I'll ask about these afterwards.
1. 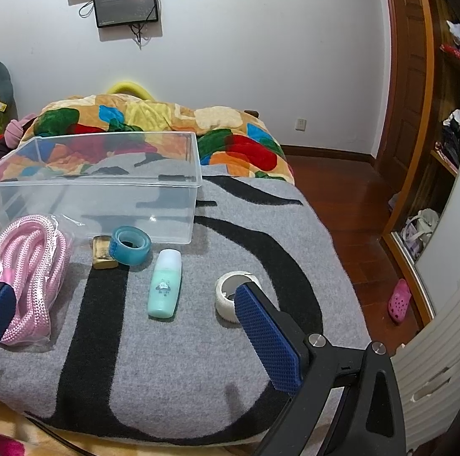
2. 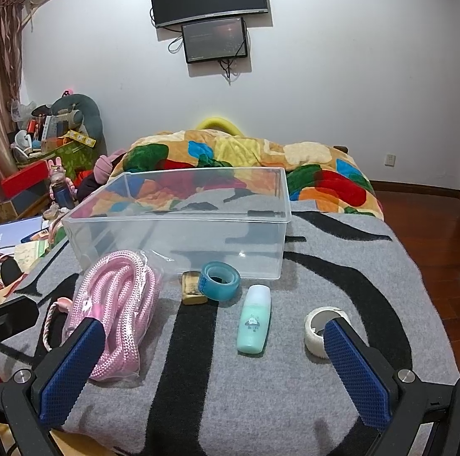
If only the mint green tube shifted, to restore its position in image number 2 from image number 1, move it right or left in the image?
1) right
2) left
1
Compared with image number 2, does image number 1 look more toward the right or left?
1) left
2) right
2
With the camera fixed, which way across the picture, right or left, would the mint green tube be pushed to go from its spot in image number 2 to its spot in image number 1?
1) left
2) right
1
